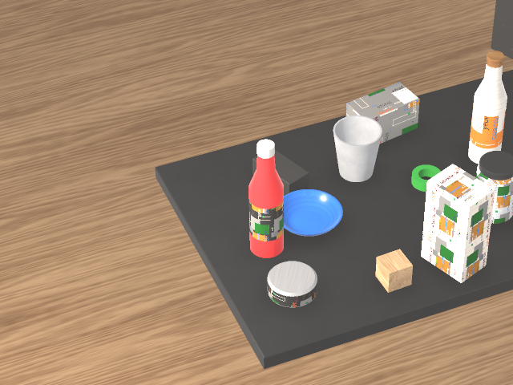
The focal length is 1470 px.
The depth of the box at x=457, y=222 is 245 cm.
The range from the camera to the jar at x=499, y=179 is 256 cm.
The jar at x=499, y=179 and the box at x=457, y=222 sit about 16 cm from each other.
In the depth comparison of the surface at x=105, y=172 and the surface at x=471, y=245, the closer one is the surface at x=471, y=245.
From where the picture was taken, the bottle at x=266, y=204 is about 249 cm away.
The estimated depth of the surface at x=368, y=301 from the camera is 249 cm.
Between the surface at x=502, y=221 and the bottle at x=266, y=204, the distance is 45 cm.
